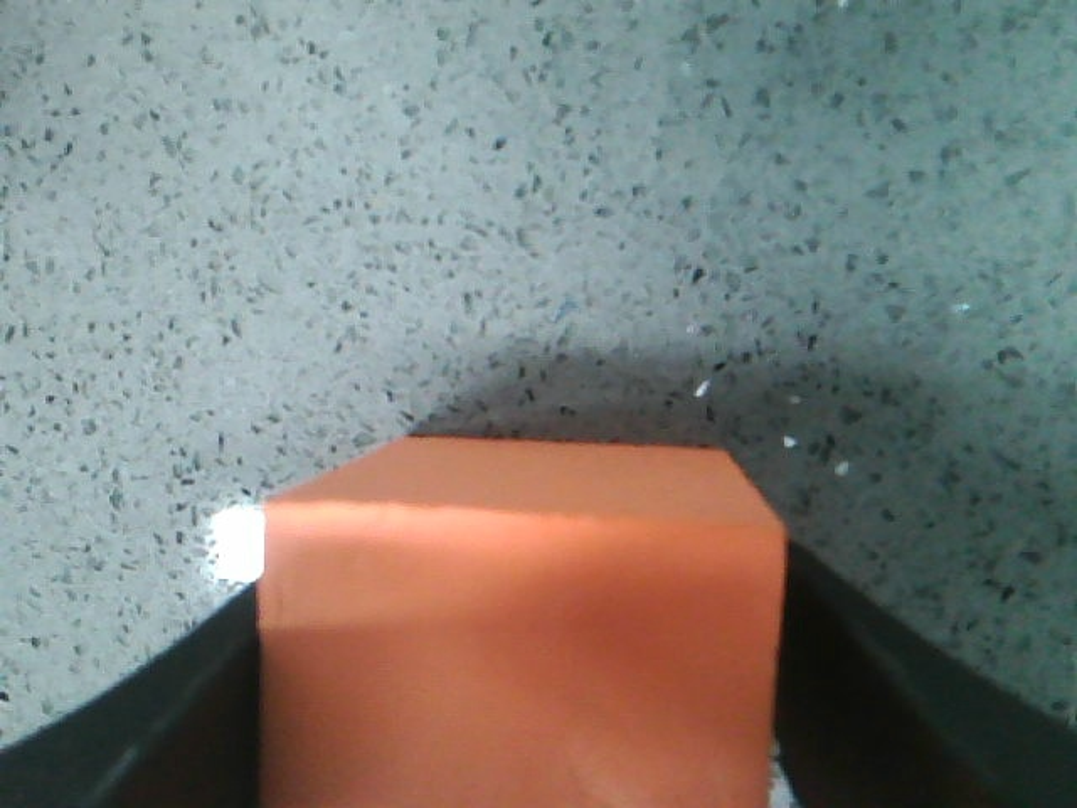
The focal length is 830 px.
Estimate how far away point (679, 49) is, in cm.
14.6
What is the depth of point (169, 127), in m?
0.157
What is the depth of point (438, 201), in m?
0.152
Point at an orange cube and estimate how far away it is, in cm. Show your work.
Location: (507, 623)
Opposite edges: (259, 622), (778, 622)
Size in the image = 778 - 259 = 519 px
Physical size ≈ 5.8 cm
Depth = focal length * physical size / size in the image = 830 * 5.8 / 519 = 9.3 cm
